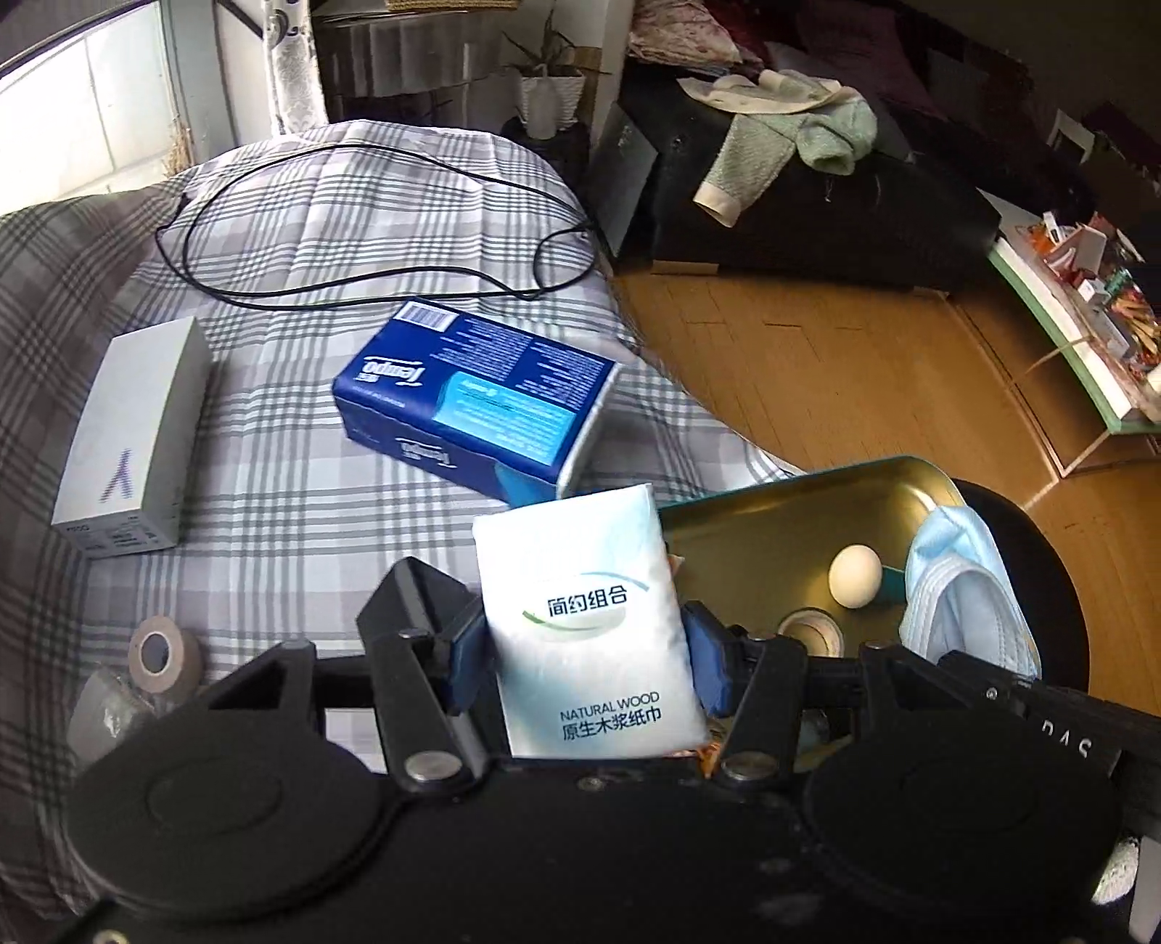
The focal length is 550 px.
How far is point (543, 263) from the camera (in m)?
0.468
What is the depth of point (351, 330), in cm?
39.7
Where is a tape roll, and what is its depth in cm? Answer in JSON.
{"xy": [163, 653], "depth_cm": 22.9}
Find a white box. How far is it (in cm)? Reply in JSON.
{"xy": [151, 378], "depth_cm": 29.1}
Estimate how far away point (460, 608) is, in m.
0.263
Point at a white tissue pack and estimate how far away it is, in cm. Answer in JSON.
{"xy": [594, 673], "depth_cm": 12.2}
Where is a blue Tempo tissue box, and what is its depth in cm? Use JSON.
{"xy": [485, 404], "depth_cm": 29.9}
